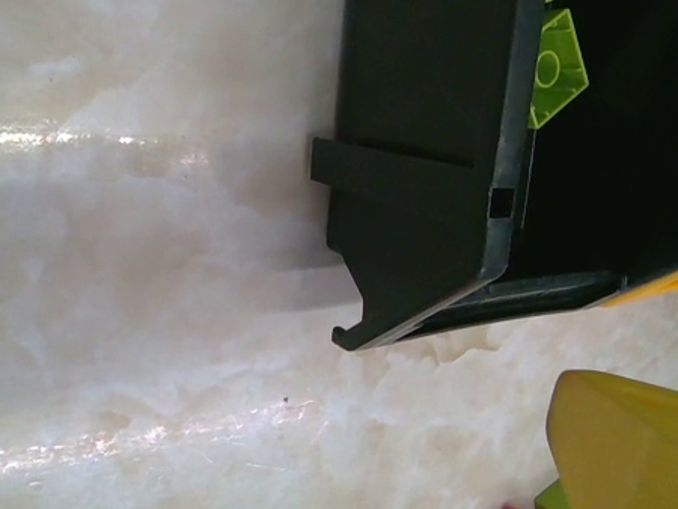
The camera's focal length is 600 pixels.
(1) tcp to the black bin at (x=440, y=116) along the approach axis, how far
Answer in inches. Answer in a sentence.
Solution: It's 2.9 in.
(2) Before approaching the black bin at (x=440, y=116), how far must I move horizontally and vertically to be lined up in inches? Reply in plain English.
Solution: 1.7 in to the right and 0.8 in up in the tool frame.
